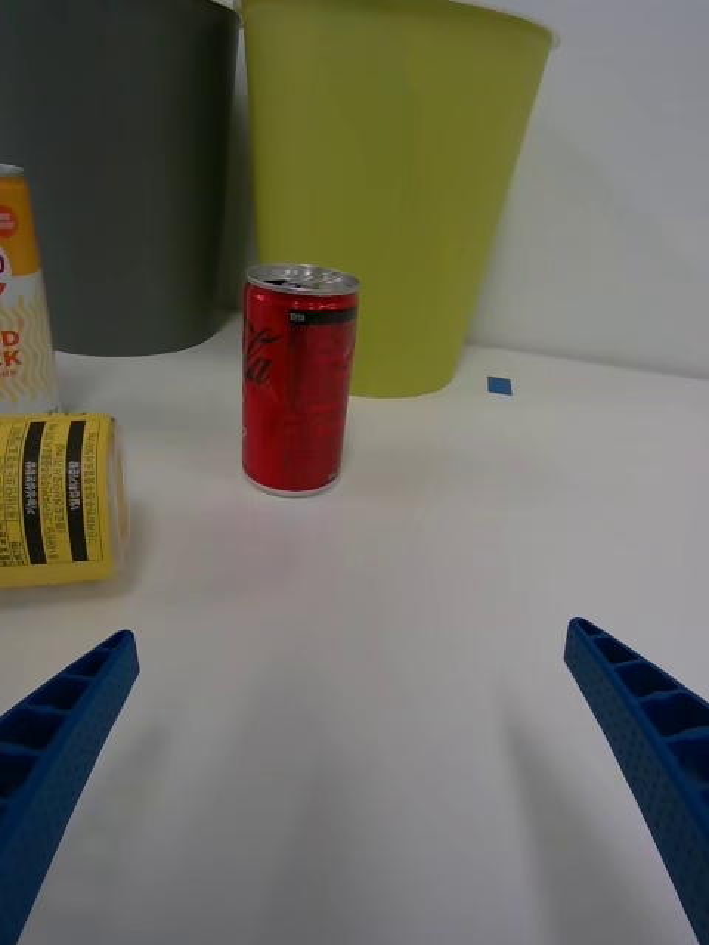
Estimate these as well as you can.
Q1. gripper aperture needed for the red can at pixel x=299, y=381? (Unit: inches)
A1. roughly 2.0 inches

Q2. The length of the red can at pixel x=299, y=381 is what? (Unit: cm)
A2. roughly 11.1 centimetres

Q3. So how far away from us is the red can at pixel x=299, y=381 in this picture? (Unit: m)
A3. roughly 0.261 metres

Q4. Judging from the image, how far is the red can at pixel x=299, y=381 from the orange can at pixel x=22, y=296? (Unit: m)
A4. roughly 0.144 metres

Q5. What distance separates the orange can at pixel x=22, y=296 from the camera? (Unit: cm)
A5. roughly 27.8 centimetres

